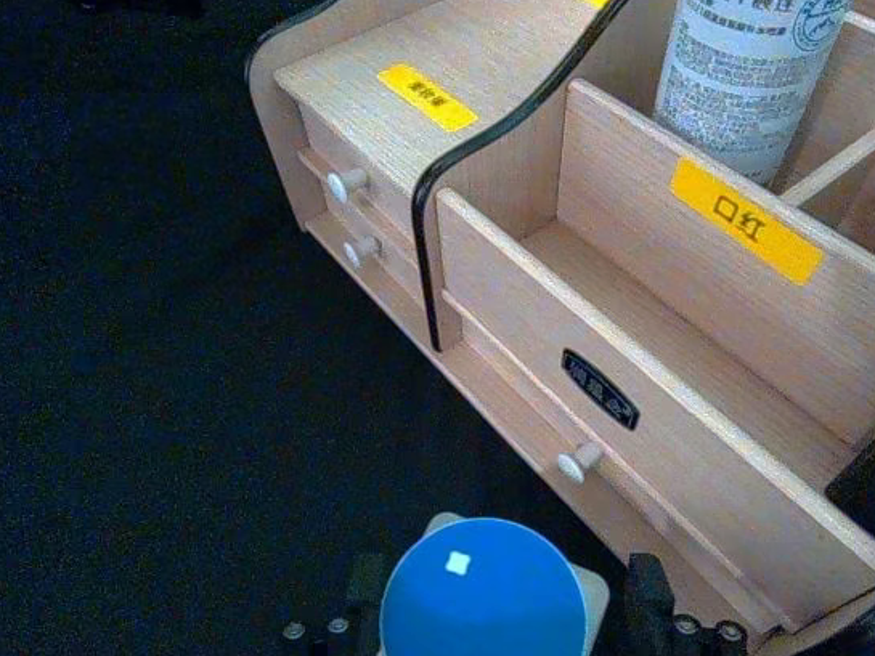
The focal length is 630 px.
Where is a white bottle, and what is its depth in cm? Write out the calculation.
Pixel: (747, 50)
Opposite edges: (674, 30), (811, 89)
Size in the image = √((811 - 674)² + (89 - 30)²) = 149 px
Real size ≈ 4.2 cm
Depth = focal length · real size / size in the image = 630 · 4.2 / 149 = 17.8 cm
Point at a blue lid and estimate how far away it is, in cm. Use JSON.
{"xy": [484, 607], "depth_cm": 16.4}
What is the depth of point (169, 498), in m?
0.24
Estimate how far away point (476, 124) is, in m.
0.23
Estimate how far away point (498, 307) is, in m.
0.21
